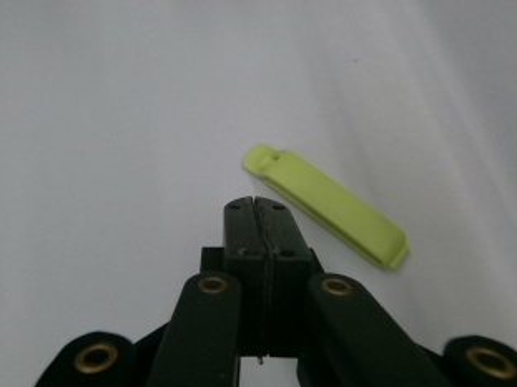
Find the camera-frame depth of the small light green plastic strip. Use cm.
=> Approximately 12.5 cm
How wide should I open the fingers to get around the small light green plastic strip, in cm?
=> Approximately 1.5 cm
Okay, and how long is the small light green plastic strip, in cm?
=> Approximately 6.7 cm
